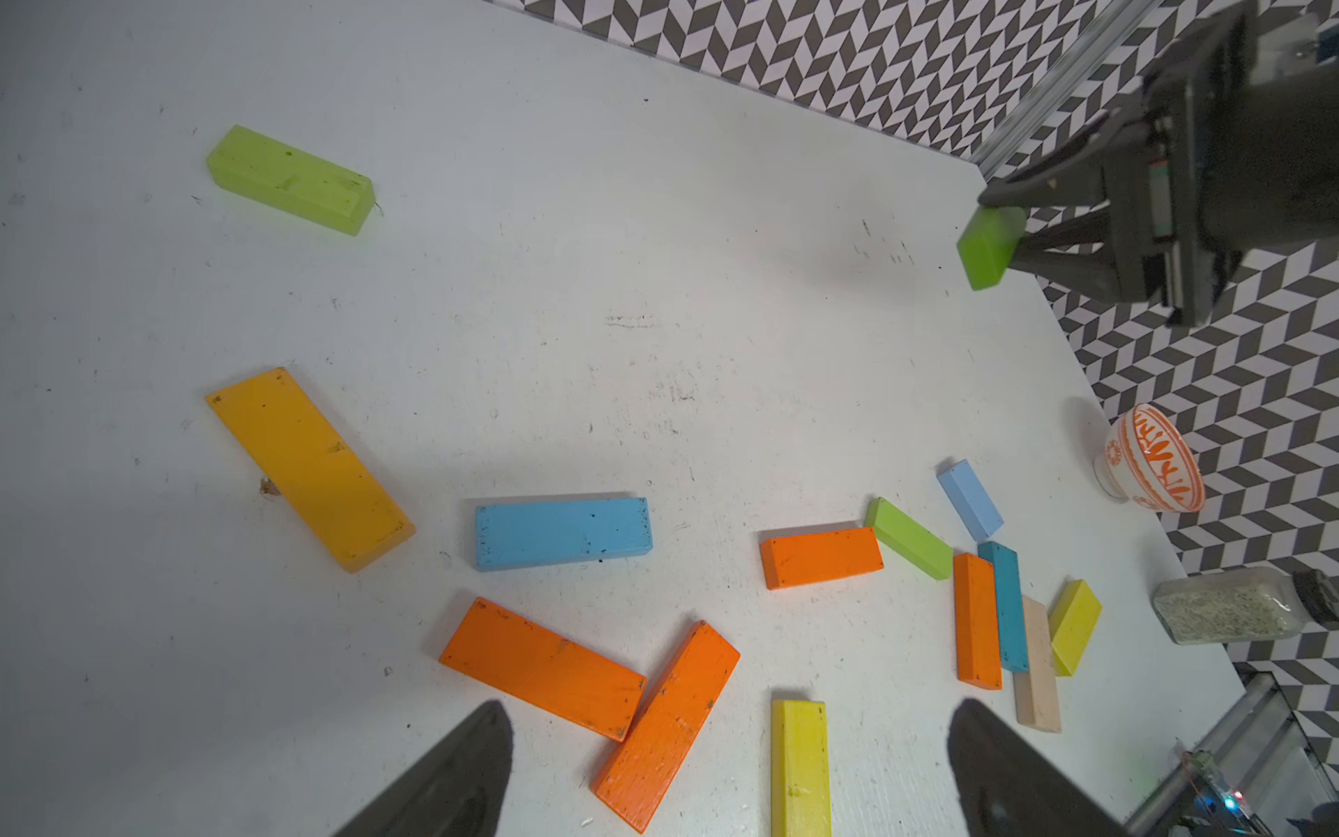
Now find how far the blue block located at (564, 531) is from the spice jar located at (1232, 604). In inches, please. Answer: 22.8 inches
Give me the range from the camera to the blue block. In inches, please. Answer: 9.6 inches
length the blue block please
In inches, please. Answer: 3.5 inches
